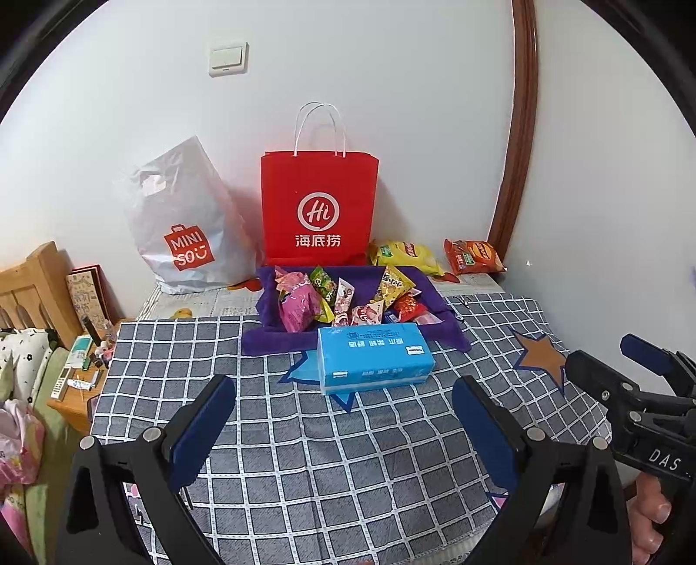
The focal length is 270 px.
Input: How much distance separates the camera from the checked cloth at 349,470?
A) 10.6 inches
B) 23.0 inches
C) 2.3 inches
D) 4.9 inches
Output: A
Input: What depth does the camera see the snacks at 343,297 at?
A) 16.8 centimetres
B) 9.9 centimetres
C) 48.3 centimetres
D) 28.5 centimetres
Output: C
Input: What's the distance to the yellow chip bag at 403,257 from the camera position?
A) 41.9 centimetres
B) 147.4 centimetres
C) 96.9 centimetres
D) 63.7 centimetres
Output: D
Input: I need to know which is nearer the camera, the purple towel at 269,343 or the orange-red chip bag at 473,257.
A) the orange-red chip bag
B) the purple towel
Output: B
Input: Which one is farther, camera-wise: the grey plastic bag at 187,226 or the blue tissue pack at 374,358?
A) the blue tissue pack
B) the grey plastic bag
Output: B
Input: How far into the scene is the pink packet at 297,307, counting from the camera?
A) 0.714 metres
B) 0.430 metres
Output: B
